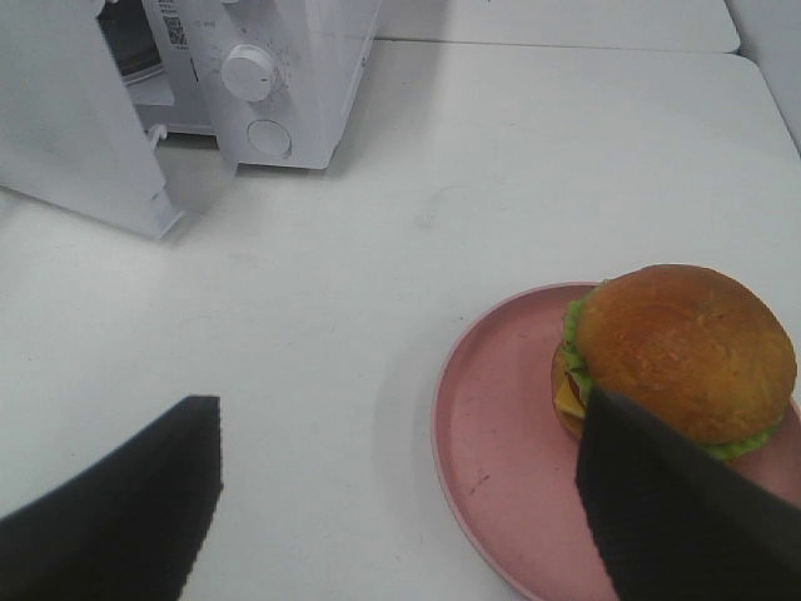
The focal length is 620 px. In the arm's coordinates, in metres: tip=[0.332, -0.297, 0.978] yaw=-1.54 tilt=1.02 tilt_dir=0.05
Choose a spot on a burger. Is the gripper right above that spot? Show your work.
Burger: at (682, 351)
Where the gripper would land: below the picture
Offset right in the picture ~ 0.137 m
Offset up in the picture ~ 0.108 m
Picture right, in the arm's axes = (cos(yaw), sin(yaw)) = (cos(-1.54), sin(-1.54)) = (0.031, -1.000)
Picture up, in the arm's axes = (-sin(yaw), cos(yaw)) = (1.000, 0.031)
Move = offset right * picture right + offset up * picture up = 0.137 * (0.031, -1.000) + 0.108 * (1.000, 0.031) = (0.112, -0.134) m
New position = tip + move = (0.332, -0.297) + (0.112, -0.134) = (0.444, -0.431) m
Length of the move = sqrt(0.112**2 + (-0.134)**2) = 0.175 m
Lined up (within 0.02 m)? 0.175 >= 0.02, so no
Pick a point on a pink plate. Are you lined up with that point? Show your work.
Pink plate: at (501, 463)
Where the gripper would land: below the picture
Offset right in the picture ~ 0.058 m
Offset up in the picture ~ 0.088 m
Picture right, in the arm's axes = (cos(yaw), sin(yaw)) = (cos(-1.54), sin(-1.54)) = (0.031, -1.000)
Picture up, in the arm's axes = (-sin(yaw), cos(yaw)) = (1.000, 0.031)
Move = offset right * picture right + offset up * picture up = 0.058 * (0.031, -1.000) + 0.088 * (1.000, 0.031) = (0.090, -0.055) m
New position = tip + move = (0.332, -0.297) + (0.090, -0.055) = (0.422, -0.352) m
Length of the move = sqrt(0.090**2 + (-0.055)**2) = 0.105 m
Lined up (within 0.02 m)? 0.105 >= 0.02, so no
